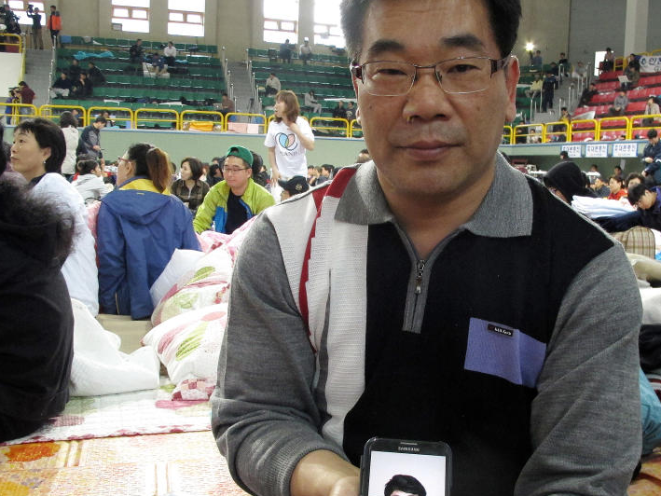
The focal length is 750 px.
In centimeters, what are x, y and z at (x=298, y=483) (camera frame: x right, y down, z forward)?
(-4, 32, 102)

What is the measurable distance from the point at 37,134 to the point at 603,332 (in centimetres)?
339

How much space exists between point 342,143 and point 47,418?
12693 mm

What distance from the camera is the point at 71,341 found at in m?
2.54

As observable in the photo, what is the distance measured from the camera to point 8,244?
2294 mm

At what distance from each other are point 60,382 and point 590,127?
15.2 meters

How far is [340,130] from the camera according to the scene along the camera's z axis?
52.1ft

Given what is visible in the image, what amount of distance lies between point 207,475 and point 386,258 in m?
1.37

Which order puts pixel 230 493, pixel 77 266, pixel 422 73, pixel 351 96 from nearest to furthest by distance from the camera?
1. pixel 422 73
2. pixel 230 493
3. pixel 77 266
4. pixel 351 96

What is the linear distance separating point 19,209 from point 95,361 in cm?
83

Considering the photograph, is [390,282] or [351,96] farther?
[351,96]

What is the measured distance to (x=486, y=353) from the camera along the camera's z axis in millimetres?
1065

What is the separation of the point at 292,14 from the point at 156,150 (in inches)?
667

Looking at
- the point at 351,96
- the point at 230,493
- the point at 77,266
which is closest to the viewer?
the point at 230,493

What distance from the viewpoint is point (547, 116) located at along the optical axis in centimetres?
1970

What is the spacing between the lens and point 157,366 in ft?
10.2

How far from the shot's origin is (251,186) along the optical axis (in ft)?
17.7

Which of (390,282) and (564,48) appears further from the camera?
(564,48)

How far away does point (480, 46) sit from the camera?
1073 millimetres

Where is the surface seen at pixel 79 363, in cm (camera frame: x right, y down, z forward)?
(-94, 43, 285)

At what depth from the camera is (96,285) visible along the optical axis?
406 centimetres

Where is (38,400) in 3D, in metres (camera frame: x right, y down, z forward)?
(-0.93, 0.49, 2.43)

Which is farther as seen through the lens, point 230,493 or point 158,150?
point 158,150
